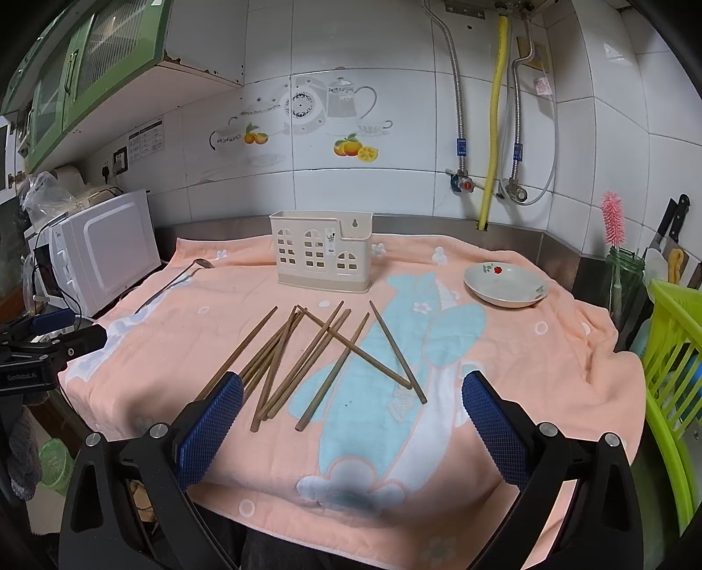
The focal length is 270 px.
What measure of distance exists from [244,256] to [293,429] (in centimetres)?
49.8

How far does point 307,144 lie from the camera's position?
21.61 inches

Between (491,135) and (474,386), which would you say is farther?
(491,135)

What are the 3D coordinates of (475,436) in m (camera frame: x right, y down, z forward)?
(0.132, 0.146, 0.235)

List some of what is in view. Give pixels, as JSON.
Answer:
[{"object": "green dish rack", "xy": [676, 351]}]

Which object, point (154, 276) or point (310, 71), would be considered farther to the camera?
point (154, 276)

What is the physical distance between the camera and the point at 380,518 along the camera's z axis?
0.616 ft

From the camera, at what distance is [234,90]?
0.48 metres

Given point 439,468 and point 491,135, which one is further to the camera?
point 491,135

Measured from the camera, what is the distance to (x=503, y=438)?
6.9cm

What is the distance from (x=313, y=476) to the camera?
21.2 centimetres

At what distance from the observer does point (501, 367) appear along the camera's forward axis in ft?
1.04

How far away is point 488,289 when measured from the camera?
0.51 meters

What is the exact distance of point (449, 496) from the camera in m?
0.19

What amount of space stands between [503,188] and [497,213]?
0.242ft

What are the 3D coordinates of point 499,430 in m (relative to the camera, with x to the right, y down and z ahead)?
(0.050, 0.045, 0.073)

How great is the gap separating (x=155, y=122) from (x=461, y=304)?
0.95 meters

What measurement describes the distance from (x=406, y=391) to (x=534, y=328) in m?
0.27
